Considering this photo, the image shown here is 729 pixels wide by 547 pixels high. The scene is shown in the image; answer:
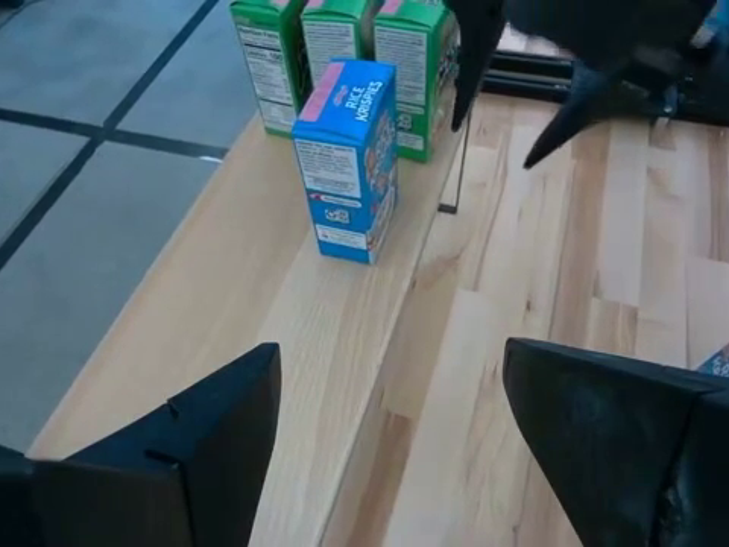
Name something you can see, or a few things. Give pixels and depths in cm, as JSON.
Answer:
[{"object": "shelf", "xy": [356, 289], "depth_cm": 35.5}]

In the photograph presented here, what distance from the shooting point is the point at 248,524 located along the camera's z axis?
83mm

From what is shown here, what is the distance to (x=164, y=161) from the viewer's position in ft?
6.156

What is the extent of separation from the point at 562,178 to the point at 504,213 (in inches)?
3.60

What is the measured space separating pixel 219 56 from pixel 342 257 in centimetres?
221.7

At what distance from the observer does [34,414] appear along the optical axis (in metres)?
1.335

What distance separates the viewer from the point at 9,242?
5.571 ft

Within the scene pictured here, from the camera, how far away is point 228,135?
6.337 feet

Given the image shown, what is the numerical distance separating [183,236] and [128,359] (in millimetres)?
108

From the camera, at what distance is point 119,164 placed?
6.174ft

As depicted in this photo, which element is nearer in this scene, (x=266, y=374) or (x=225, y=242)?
(x=266, y=374)

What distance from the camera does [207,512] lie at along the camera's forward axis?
0.215 feet

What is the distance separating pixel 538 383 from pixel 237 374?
0.054 metres

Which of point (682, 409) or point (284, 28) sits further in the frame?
point (284, 28)

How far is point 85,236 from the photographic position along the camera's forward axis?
5.539 ft

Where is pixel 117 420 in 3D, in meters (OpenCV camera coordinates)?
(-0.160, 0.095, 0.309)

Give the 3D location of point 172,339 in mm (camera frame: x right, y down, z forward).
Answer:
(-135, 47, 340)

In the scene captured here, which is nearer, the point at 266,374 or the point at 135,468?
the point at 135,468
